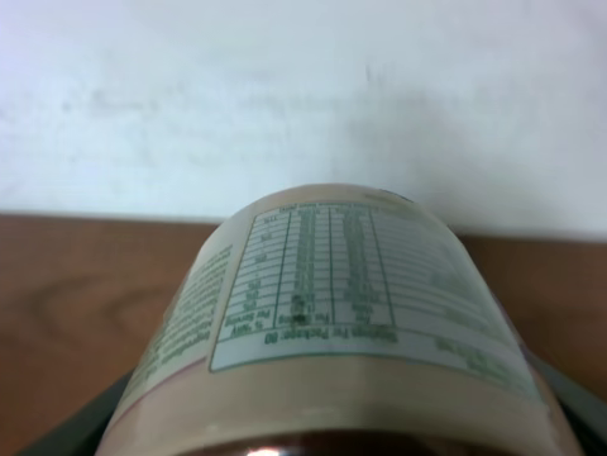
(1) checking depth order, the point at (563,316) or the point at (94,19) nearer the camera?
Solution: The point at (94,19)
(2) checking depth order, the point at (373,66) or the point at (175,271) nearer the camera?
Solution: The point at (373,66)
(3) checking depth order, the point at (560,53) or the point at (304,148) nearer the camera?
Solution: The point at (560,53)
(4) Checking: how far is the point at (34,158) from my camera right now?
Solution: Roughly 0.369 m
